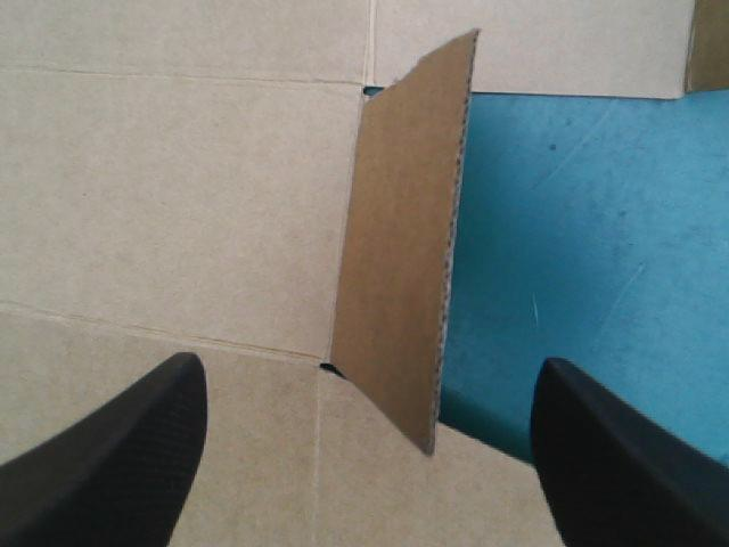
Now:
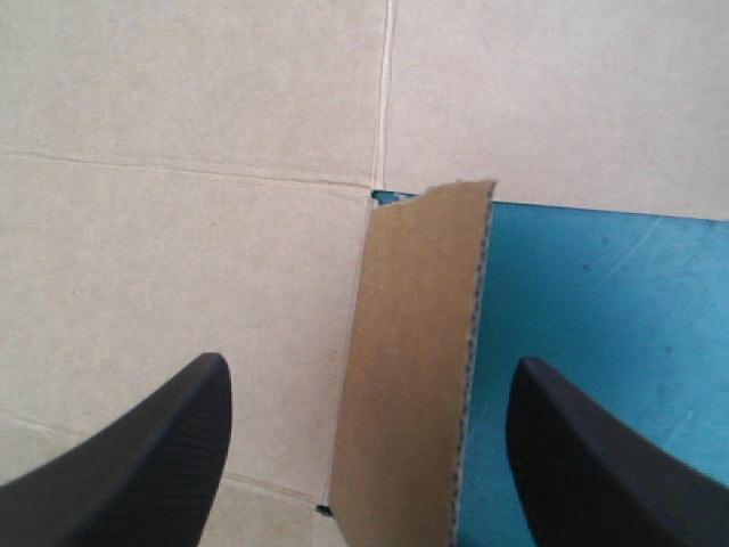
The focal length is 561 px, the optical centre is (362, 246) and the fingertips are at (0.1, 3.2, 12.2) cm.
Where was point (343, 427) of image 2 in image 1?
[342, 292]
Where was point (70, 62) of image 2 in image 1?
out of view
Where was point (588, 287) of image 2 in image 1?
[555, 164]
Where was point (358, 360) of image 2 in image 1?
[355, 231]
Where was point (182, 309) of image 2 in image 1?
[191, 203]
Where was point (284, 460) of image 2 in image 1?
[290, 328]
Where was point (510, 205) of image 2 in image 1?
[487, 95]
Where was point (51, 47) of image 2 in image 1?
out of view
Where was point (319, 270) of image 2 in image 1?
[317, 161]
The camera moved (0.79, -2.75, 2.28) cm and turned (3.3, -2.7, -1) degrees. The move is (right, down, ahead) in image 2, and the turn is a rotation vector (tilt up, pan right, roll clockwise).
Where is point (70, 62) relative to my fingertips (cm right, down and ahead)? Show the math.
Same point in image 1: out of view, so can't triangulate
Estimated depth ≈ 21.5 cm
Right of the camera = (x - centre x) × depth / focal length = (70 - 362) × 21.5 / 561 = -11.2 cm
Down from the camera = (y - centre y) × depth / focal length = (62 - 246) × 21.5 / 561 = -7.1 cm
Offset = (right, down, depth) - fingertips = (-11.2, -7.1, 21.5) - (0.1, 3.2, 12.2) = (-11.3, -10.3, 9.3) cm
Would the fingertips close on that exact spot? no
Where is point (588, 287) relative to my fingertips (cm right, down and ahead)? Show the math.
Same point in image 1: (555, 164)
Lens distortion: small
Without the rotation = (555, 164) rotated by (-3.3, 2.7, 1) degrees = (585, 199)
Disparity in y = 199 - 287 = -88 px
Pixels from centre = 199 - 246 = -47 px
Depth = (focal length × move down - pixels from centre × move ahead) / disparity = (561 × (-2.75) - (-47) × 2.28) / (-88) = (-1542.75 - (-107.16)) / (-88) = -1435.59 / (-88) = 16.3 cm
Right of the camera = (x - centre x) × depth / focal length = (588 - 362) × 16.3 / 561 = 6.6 cm
Down from the camera = (y - centre y) × depth / focal length = (287 - 246) × 16.3 / 561 = 1.2 cm
Offset = (right, down, depth) - fingertips = (6.6, 1.2, 16.3) - (0.1, 3.2, 12.2) = (6.5, -2.0, 4.1) cm
Would the fingertips close on that exact spot? no
